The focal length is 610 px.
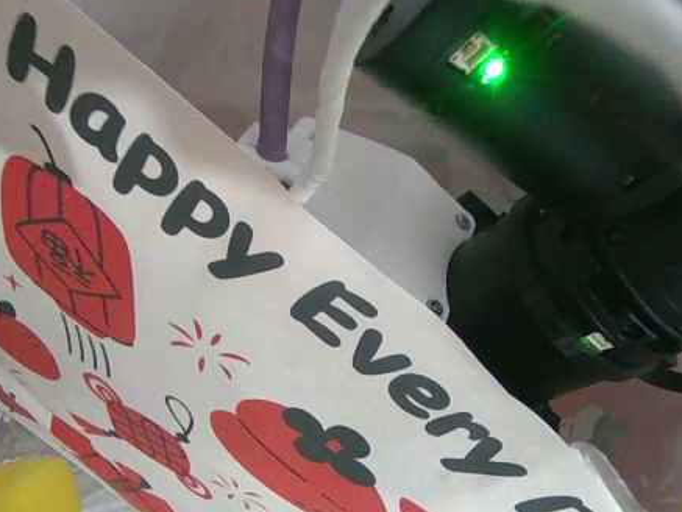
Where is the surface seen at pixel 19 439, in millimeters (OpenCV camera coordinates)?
(-158, 90, 307)

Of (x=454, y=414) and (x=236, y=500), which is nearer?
(x=454, y=414)

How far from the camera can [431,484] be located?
0.537ft

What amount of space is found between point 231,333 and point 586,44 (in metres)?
0.101

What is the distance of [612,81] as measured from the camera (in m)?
0.102

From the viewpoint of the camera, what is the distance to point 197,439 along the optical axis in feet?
0.666

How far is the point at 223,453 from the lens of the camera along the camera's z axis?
0.202m

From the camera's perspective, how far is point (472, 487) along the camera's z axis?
0.515 ft

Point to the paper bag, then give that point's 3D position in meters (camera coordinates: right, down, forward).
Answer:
[256,403], at (-0.023, 0.041, 0.169)

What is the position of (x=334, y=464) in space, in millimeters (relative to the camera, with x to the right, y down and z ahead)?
(-2, 60, 177)

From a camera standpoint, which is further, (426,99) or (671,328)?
(671,328)

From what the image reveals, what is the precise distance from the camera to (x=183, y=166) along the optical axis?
12.1 centimetres

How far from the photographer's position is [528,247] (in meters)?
0.159

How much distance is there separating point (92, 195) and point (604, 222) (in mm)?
114

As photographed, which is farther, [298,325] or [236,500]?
[236,500]

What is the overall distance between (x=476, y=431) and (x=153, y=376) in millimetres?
99

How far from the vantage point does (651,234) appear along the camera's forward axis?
0.132 meters

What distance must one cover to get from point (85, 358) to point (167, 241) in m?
0.085
